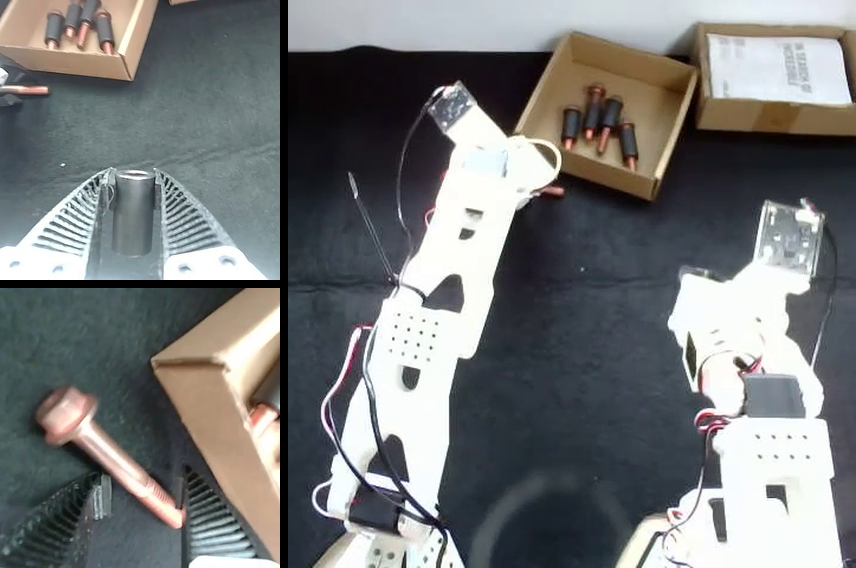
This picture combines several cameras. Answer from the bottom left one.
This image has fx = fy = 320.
Between the bolt at (101, 444) and the spot at (275, 468), the one lying at greater depth is the spot at (275, 468).
Between the spot at (274, 362) and the spot at (40, 320), the one lying at greater depth is the spot at (274, 362).
Between the spot at (172, 512) and the spot at (36, 510), the one lying at greater depth is the spot at (172, 512).
The z-distance from the camera to the spot at (191, 312) is 0.13 metres.
Taking depth into account, the bolt at (101, 444) and the spot at (40, 320) are 0.05 metres apart.
Measured point to point, the spot at (172, 512) and the spot at (191, 312) are 0.09 metres apart.
The distance from the camera to the spot at (166, 496) is 0.15 metres.
